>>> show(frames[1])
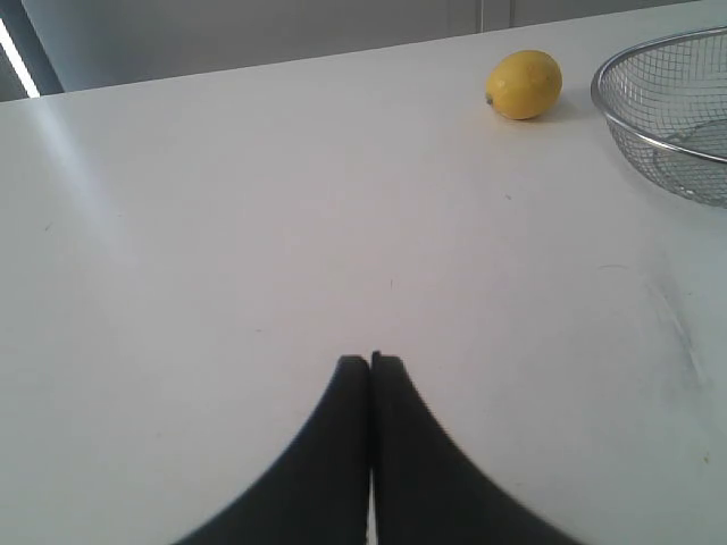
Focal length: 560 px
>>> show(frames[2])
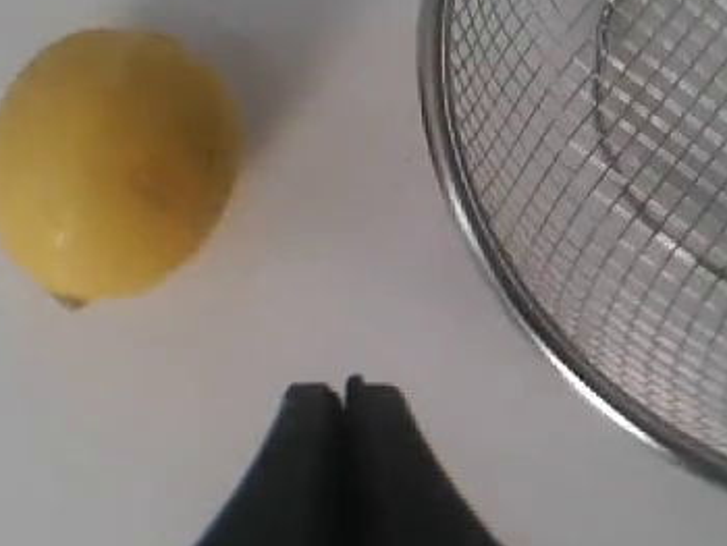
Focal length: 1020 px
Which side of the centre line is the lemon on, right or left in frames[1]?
Right
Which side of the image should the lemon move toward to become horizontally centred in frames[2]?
Right
